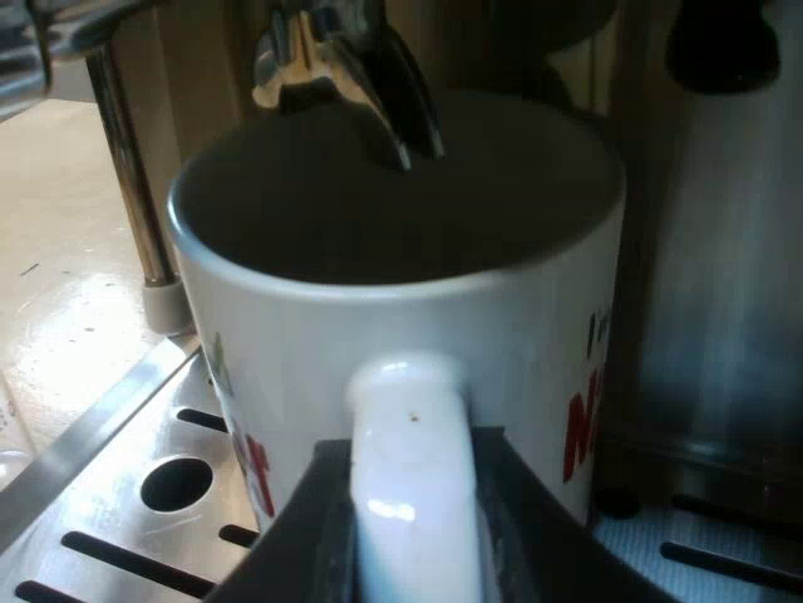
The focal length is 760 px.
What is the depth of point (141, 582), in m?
0.181
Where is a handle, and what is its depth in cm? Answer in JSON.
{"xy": [414, 480], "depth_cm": 9.1}
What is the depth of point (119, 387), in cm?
24.5
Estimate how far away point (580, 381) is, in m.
0.138
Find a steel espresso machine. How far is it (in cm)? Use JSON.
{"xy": [132, 509], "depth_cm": 19.9}
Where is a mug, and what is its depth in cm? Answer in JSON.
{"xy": [383, 308], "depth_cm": 10.9}
